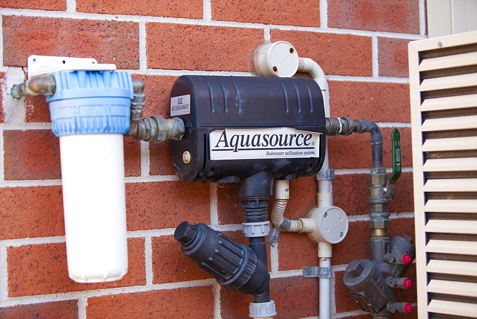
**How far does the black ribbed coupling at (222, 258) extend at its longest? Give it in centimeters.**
16.9 centimeters.

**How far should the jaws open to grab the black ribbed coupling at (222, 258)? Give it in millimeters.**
62 millimeters.

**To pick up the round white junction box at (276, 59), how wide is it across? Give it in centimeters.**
5.8 centimeters.

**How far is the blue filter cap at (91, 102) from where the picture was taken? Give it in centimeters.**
105.0 centimeters.

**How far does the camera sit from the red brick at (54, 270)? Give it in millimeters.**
1189 millimeters.

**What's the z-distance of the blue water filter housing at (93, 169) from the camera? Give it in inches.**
41.2 inches.

